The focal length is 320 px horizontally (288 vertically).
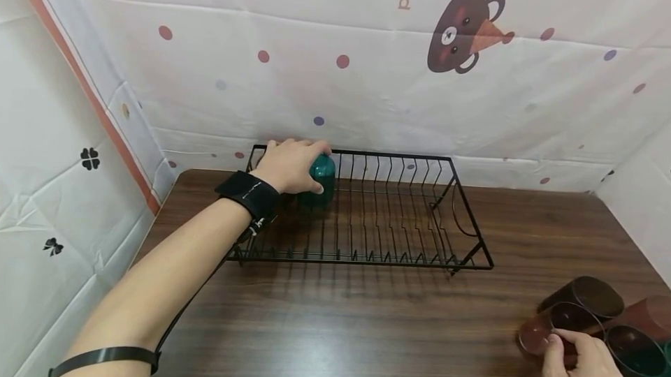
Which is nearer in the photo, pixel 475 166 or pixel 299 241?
pixel 299 241

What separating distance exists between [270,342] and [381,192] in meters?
0.37

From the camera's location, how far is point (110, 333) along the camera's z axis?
26.5 centimetres

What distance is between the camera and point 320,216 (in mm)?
627

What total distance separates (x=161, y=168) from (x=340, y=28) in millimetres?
494

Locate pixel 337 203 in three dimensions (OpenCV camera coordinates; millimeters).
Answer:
(4, 35, 644)

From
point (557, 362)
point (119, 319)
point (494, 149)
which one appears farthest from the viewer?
point (494, 149)

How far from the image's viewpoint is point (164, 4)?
1.522 feet

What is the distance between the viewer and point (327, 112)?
1.956 feet

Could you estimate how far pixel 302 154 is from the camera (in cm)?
50.3

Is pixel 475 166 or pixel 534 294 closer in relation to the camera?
pixel 534 294

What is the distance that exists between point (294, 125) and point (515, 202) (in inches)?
21.58

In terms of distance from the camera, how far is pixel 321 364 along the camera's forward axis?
44.9cm

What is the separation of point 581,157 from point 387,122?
445 millimetres

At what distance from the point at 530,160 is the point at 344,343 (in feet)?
1.88

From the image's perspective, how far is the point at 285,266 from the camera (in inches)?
22.64

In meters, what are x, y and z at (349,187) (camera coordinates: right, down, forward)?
(0.029, -0.002, 0.670)

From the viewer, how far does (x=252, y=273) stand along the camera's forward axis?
0.56 m

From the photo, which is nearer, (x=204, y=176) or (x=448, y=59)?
(x=448, y=59)

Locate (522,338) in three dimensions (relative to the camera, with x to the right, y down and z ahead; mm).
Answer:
(294, 262, 490)

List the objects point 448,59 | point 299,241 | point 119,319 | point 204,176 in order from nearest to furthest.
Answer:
point 119,319 < point 448,59 < point 299,241 < point 204,176

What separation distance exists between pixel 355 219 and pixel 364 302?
0.574ft

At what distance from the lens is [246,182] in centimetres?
42.0
